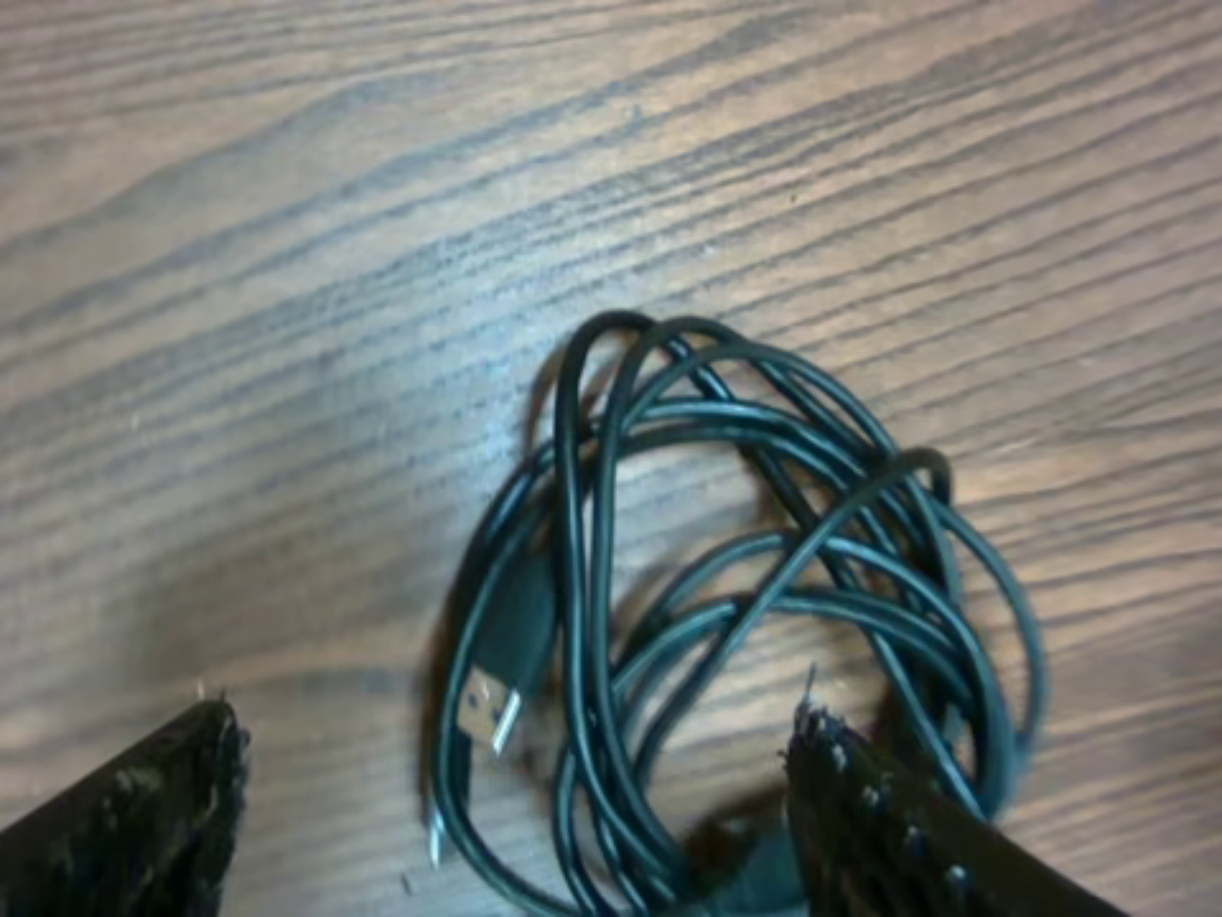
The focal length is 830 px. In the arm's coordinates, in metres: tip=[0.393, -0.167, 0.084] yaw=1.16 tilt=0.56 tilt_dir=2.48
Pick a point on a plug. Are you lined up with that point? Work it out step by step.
Plug: pixel (492, 694)
Going straight down, the gripper lands at: (468, 654)
Offset right in the image: about 0.005 m
Offset up in the image: about -0.009 m
Image right, in the arm's axes = (cos(yaw), sin(yaw)) = (cos(1.16), sin(1.16)) = (0.399, 0.917)
Image up, in the arm's axes = (-sin(yaw), cos(yaw)) = (-0.917, 0.399)
Move = offset right * image right + offset up * image up = 0.005 * (0.399, 0.917) + (-0.009) * (-0.917, 0.399) = (0.010, 0.001) m
New position = tip + move = (0.393, -0.167) + (0.010, 0.001) = (0.403, -0.166) m
Distance to move = sqrt(0.010^2 + 0.001^2) = 0.010 m
Lined up (within 0.02 m)? 0.010 < 0.02, so yes
